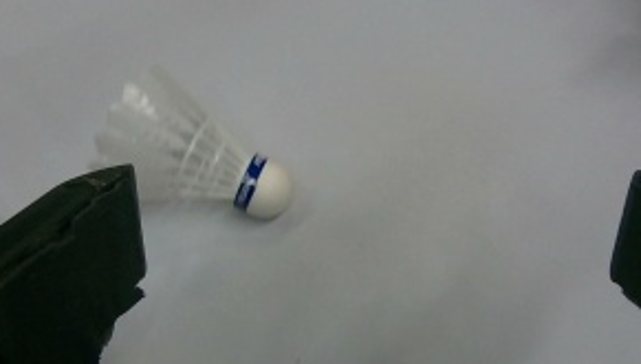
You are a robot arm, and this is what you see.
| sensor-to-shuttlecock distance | 22.6 centimetres |
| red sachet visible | no |
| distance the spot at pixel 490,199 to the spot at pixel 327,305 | 9.5 centimetres |
